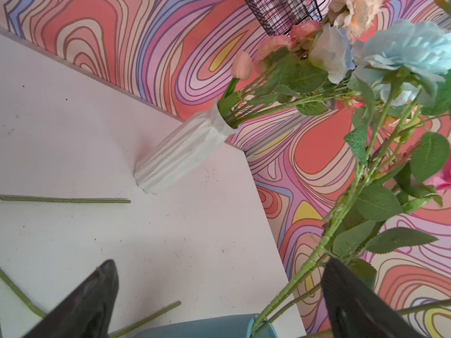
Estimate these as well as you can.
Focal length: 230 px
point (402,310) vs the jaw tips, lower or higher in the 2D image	Lower
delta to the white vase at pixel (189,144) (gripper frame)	Left: 5.5 centimetres, down: 10.7 centimetres, forward: 31.4 centimetres
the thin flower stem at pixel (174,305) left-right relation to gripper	Left
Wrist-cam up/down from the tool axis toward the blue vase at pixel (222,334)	Down
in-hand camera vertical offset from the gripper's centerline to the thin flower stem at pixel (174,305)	Down: 34.9 centimetres
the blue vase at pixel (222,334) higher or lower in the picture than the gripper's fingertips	Lower
